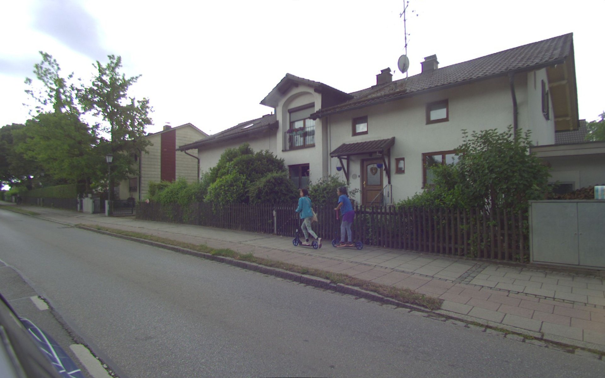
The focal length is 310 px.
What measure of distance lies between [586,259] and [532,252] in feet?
2.39

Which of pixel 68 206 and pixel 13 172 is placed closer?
pixel 68 206

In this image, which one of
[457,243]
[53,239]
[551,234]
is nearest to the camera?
[551,234]

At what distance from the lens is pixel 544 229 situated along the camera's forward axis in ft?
18.4

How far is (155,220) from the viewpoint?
649 inches

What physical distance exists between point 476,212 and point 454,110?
561cm

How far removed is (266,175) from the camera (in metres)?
13.7

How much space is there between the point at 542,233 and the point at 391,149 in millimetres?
7078

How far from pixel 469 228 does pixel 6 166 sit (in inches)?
2327

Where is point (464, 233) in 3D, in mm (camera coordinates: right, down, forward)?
(3466, 928, 6550)

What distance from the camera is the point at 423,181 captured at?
1149 centimetres

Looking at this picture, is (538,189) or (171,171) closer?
(538,189)

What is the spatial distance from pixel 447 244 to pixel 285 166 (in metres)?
10.0

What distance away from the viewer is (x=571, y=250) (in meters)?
5.37

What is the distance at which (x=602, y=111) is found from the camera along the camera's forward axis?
2291cm

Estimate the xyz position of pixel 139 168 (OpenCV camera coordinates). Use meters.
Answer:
(-14.92, -1.77, 29.58)

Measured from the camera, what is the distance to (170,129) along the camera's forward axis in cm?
3142

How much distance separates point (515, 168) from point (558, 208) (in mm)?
968

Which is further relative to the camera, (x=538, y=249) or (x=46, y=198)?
(x=46, y=198)

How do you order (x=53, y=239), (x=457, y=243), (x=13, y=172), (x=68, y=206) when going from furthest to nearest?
1. (x=13, y=172)
2. (x=68, y=206)
3. (x=53, y=239)
4. (x=457, y=243)

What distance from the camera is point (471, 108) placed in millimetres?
10432

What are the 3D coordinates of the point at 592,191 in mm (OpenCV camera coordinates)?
(8552, 102, 9119)

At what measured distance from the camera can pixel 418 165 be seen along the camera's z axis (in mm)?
11582
